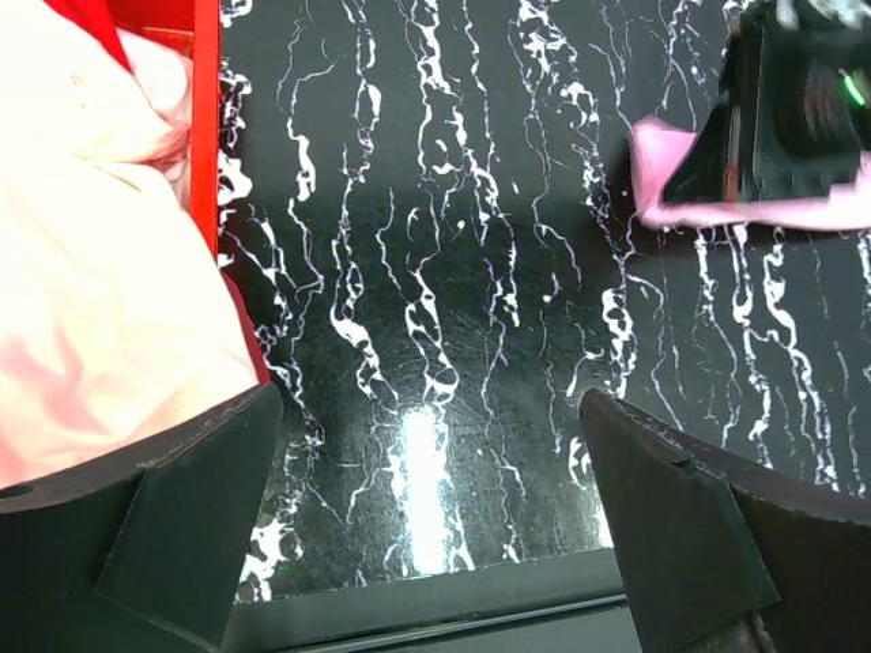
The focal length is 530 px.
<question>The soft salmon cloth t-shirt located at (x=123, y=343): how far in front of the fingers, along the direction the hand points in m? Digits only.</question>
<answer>0.083</answer>
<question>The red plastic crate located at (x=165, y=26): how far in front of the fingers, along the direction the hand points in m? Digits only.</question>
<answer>0.327</answer>
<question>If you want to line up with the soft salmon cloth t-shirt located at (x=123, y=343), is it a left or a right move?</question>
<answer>left</answer>
